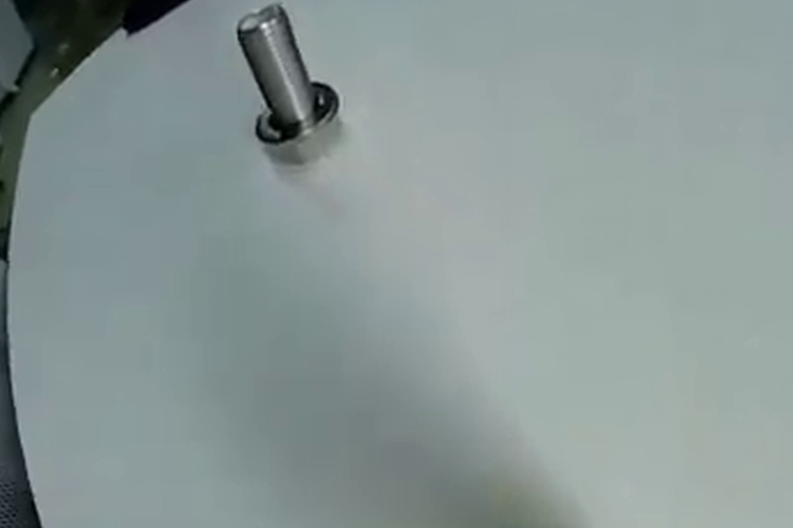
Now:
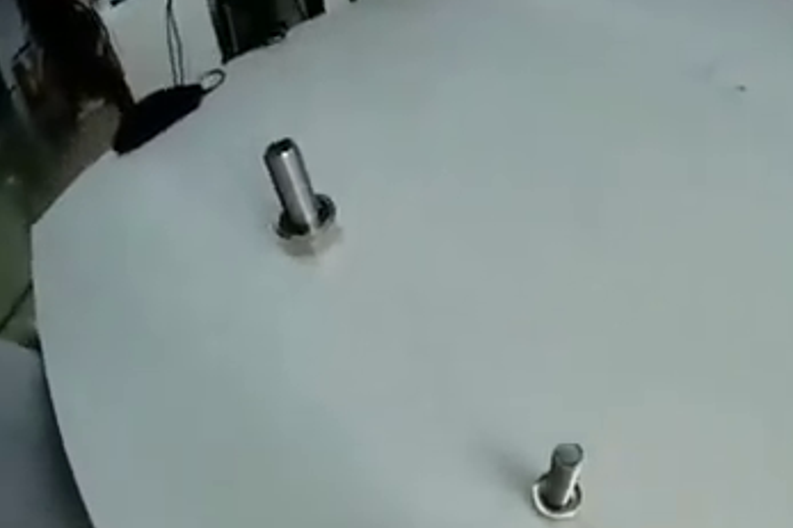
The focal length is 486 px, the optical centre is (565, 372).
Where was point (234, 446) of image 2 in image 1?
[171, 420]
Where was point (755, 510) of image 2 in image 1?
out of view
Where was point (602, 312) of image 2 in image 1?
[691, 303]
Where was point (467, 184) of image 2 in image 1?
[528, 88]
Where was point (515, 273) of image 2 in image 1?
[576, 223]
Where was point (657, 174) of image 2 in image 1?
[781, 123]
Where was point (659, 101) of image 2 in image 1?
[786, 35]
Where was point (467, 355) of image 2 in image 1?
[488, 339]
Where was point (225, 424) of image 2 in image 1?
[164, 387]
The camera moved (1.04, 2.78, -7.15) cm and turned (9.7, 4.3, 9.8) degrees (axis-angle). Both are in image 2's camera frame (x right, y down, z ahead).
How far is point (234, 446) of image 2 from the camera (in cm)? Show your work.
Match in image 1: (171, 420)
Lens distortion: too large to triangulate
Estimated depth ≈ 18.4 cm
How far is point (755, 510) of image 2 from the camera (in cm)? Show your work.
Match in image 1: out of view, so can't triangulate
Estimated depth ≈ 19.7 cm
